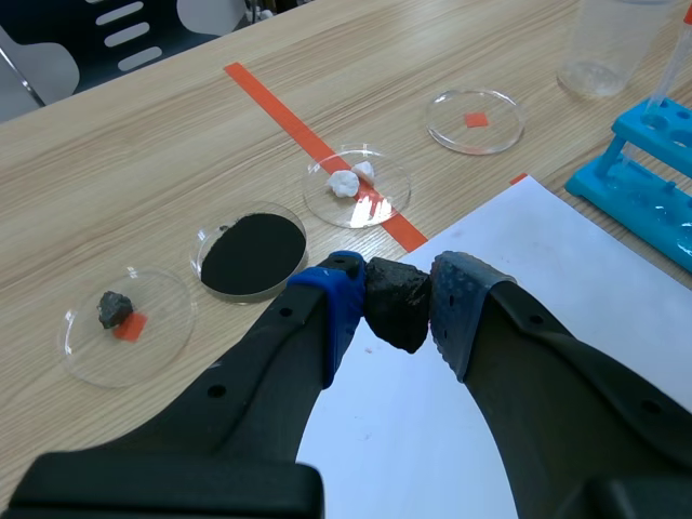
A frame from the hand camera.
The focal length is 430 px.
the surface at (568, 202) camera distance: 35cm
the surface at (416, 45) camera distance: 49cm
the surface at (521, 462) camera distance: 10cm
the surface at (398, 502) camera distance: 24cm
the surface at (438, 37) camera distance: 50cm
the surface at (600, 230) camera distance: 33cm
